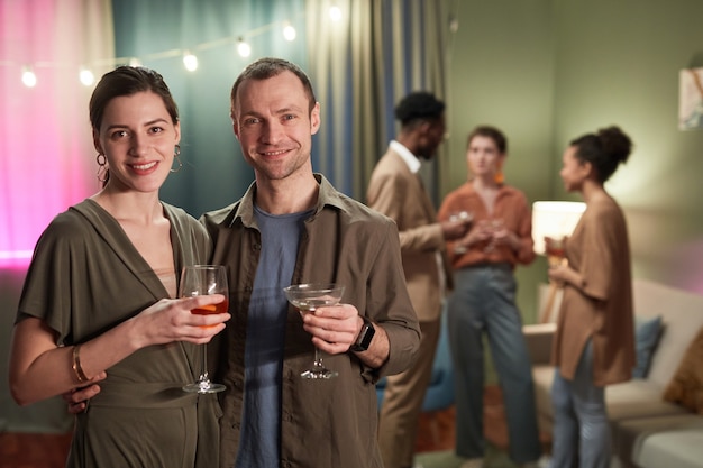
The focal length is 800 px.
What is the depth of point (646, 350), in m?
3.576
